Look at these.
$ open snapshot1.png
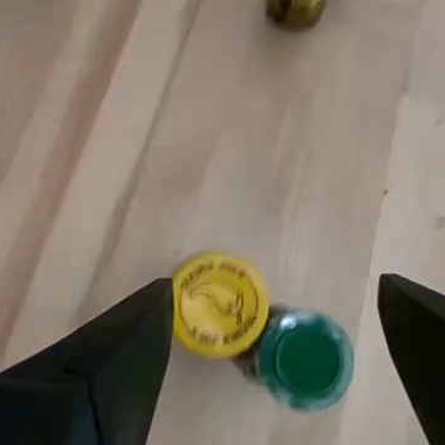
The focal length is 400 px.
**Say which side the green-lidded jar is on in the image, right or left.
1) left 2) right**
2

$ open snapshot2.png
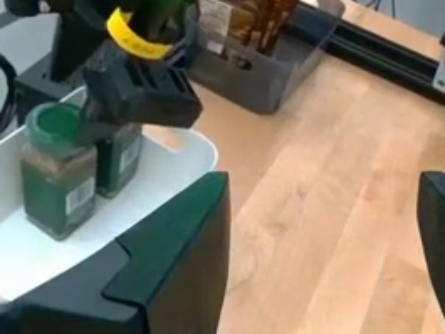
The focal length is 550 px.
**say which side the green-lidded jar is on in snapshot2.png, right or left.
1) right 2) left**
2

